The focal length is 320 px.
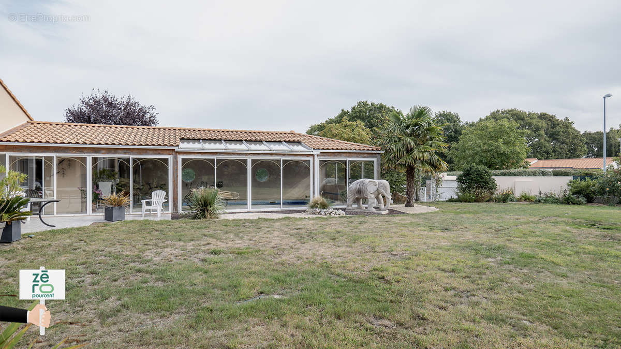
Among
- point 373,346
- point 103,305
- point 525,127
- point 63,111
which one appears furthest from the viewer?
point 525,127

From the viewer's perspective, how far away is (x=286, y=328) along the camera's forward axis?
3369 mm

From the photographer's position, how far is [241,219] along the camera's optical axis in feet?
36.4

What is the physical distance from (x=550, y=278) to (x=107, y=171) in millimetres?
14067

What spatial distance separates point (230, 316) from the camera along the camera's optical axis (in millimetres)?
3635

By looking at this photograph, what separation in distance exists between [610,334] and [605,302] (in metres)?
1.00

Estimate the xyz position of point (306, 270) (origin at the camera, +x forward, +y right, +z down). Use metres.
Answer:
(5.32, -0.06, 1.58)

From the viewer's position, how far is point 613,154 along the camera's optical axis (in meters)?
51.7

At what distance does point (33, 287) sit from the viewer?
155cm

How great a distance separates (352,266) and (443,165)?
11.6 meters

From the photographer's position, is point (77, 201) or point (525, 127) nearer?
point (77, 201)

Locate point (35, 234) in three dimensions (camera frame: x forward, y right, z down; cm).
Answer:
(816, -698, 152)

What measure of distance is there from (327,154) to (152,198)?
7.80 metres

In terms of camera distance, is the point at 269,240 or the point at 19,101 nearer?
the point at 269,240

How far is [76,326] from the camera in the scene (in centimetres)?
341

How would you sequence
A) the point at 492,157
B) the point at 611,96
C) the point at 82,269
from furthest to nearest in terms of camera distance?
the point at 492,157 → the point at 611,96 → the point at 82,269

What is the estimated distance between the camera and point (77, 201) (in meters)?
12.2

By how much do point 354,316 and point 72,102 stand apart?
34.7 metres

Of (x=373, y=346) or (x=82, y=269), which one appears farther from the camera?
(x=82, y=269)

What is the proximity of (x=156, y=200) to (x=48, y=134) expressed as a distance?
16.4 feet

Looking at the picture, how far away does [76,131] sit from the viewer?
44.5 feet

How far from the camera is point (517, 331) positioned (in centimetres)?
331

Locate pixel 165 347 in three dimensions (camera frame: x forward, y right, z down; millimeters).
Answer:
(3004, -1356, 1618)
